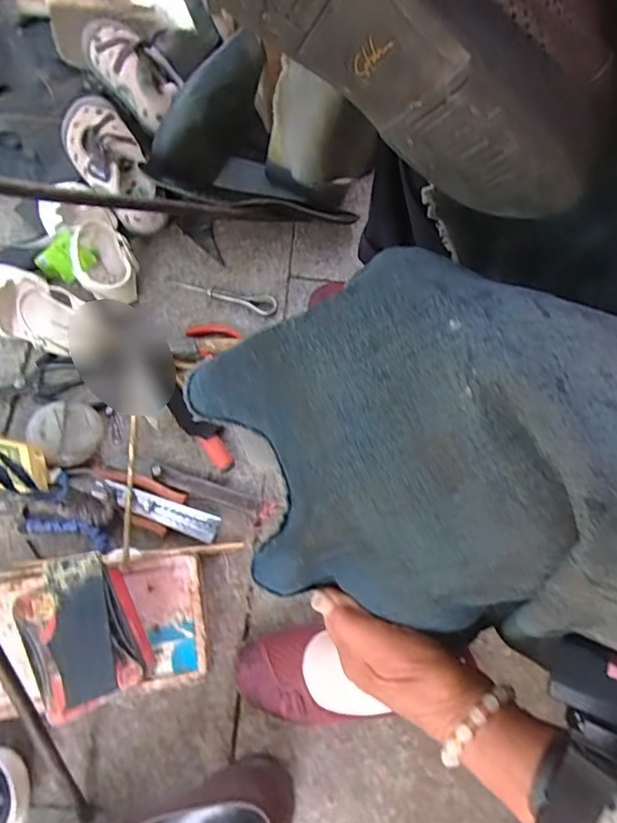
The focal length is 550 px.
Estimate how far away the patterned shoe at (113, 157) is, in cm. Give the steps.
Opposite edges: (72, 102), (157, 233)
Physical size across the view ≈ 19.0 cm
Size in pixels = sqrt((157 - 72)^2 + (233 - 102)^2) = 156 px
Distance = focal length * physical size / size in pixels = 550 * 19.0 / 156 = 67.0 cm
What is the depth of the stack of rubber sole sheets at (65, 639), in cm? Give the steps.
Opposite edges: (19, 569), (84, 712)
Physical size across the view ≈ 13.9 cm
Size in pixels = sqrt((84 - 19)^2 + (712 - 569)^2) = 157 px
Distance = focal length * physical size / size in pixels = 550 * 13.9 / 157 = 48.7 cm
